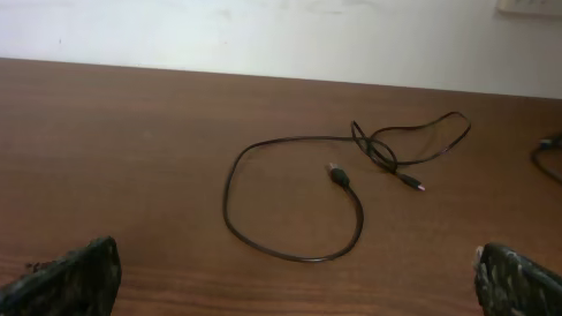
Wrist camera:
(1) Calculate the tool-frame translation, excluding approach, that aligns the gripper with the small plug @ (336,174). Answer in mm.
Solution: 35 mm to the right, then 146 mm down.
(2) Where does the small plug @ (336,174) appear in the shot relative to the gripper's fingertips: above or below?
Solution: Above.
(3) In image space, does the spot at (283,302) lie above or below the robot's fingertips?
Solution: Below.
